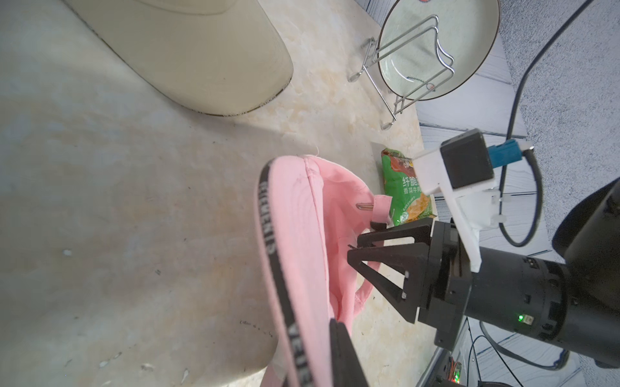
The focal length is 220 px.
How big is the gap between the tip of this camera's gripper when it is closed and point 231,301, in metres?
0.112

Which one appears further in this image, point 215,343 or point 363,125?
point 363,125

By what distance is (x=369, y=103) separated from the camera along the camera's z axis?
0.415m

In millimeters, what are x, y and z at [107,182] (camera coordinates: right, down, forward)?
(-132, -14, 136)

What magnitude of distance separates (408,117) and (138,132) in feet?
1.845

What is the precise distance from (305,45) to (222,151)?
0.211 m

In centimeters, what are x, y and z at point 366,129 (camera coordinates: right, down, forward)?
(8.8, -12.7, 38.9)

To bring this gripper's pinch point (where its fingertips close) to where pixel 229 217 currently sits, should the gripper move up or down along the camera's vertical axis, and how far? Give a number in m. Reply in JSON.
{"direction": "up", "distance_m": 0.040}

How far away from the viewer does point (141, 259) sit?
14.2cm

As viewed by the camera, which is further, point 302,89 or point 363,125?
point 363,125

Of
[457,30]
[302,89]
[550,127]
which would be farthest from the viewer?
[550,127]

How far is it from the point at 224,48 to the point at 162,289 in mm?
207

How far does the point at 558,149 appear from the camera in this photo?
1.560ft

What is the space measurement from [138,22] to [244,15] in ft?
0.364

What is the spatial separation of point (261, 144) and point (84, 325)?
17.5 cm

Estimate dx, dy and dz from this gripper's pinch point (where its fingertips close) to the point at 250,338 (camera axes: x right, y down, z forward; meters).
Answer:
(-0.057, 0.056, 0.090)

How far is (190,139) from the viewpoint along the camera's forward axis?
0.577 feet

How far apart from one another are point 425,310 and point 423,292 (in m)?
0.015

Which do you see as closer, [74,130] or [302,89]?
[74,130]

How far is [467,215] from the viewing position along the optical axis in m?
0.143

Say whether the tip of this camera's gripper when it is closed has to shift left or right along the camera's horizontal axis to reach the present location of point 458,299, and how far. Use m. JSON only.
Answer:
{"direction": "right", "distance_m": 0.093}

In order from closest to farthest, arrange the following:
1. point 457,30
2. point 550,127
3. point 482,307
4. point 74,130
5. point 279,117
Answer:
point 74,130 < point 482,307 < point 279,117 < point 457,30 < point 550,127

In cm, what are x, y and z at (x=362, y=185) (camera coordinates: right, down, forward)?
(3.9, -1.5, 18.7)

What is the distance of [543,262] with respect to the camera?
0.504ft

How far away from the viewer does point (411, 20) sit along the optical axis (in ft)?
1.106

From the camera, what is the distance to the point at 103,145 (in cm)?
13.8

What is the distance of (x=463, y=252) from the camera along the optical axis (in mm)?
156
